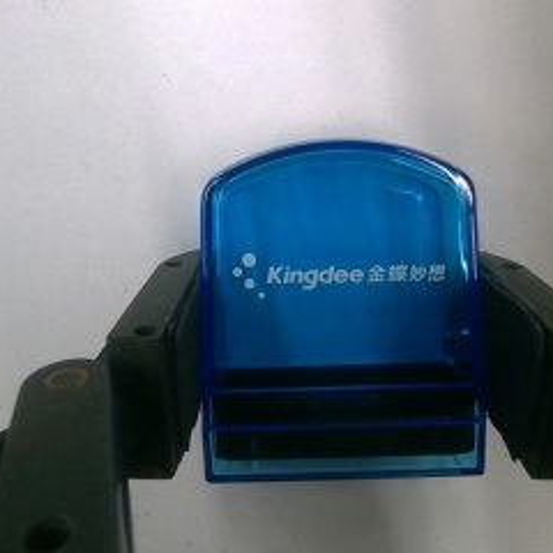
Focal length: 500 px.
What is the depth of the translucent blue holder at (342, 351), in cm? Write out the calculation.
Real size ≈ 5.5 cm
Edges: (343, 141), (343, 478)
Size in the image = 478 − 141 = 337 px
Distance = focal length × real size ÷ size in the image = 500 × 5.5 ÷ 337 = 8.2 cm
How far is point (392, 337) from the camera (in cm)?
8.2
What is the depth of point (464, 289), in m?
0.082
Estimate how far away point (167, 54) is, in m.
0.103
